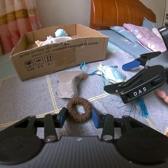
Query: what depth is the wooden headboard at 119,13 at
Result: 0.970m.
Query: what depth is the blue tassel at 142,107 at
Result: 0.173m.
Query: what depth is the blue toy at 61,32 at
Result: 0.358m.
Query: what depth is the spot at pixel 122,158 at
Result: 0.039m.
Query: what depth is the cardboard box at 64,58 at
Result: 0.227m.
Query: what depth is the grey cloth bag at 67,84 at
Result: 0.181m.
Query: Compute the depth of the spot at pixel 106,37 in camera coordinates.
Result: 0.237m.
